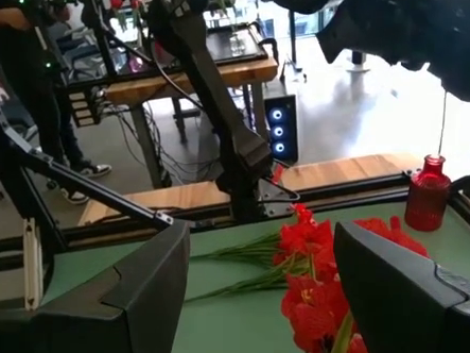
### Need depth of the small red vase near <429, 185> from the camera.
approx. 0.558 m

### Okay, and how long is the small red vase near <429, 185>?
approx. 0.126 m

